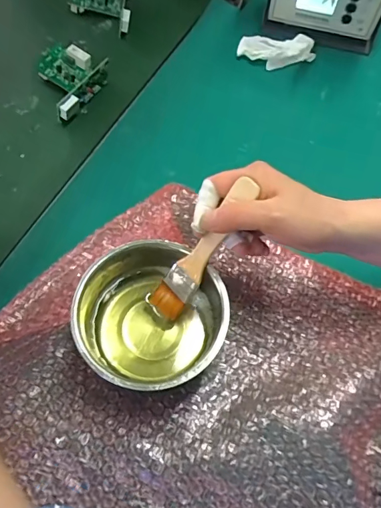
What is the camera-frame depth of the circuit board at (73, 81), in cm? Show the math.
Opposite edges: (70, 43), (70, 120)
Real size parallel to the image plane ≈ 10.1 cm
Apparent size = 120 − 43 = 77 px
Focal length ≈ 390 px
Distance from the camera = focal length × real size ÷ apparent size = 390 × 10.1 ÷ 77 = 51.2 cm
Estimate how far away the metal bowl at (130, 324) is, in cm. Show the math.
Opposite edges: (70, 315), (230, 315)
Real size parallel to the image plane ≈ 14.0 cm
Apparent size = 230 − 70 = 160 px
Distance from the camera = focal length × real size ÷ apparent size = 390 × 14.0 ÷ 160 = 34.1 cm
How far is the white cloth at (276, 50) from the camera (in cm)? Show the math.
Opposite edges: (236, 56), (314, 53)
Real size parallel to the image plane ≈ 11.1 cm
Apparent size = √((314 − 236)² + (56 − 53)²) = 78 px
Distance from the camera = focal length × real size ÷ apparent size = 390 × 11.1 ÷ 78 = 55.5 cm
